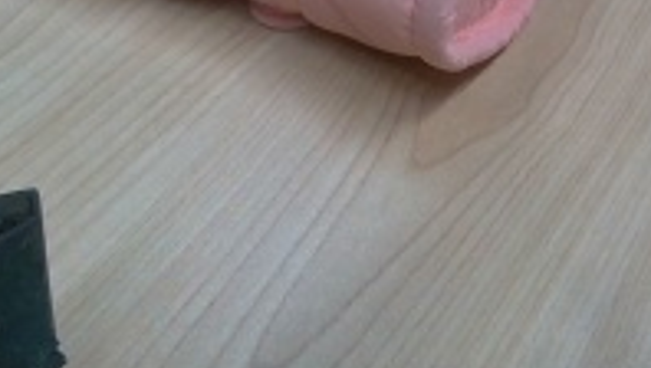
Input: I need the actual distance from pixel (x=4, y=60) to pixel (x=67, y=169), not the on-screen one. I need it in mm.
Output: 46 mm
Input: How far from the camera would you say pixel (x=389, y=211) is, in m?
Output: 0.150 m
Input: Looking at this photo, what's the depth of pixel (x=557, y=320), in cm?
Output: 13.3 cm
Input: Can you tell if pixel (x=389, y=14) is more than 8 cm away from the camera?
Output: yes
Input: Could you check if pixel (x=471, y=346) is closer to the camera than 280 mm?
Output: yes
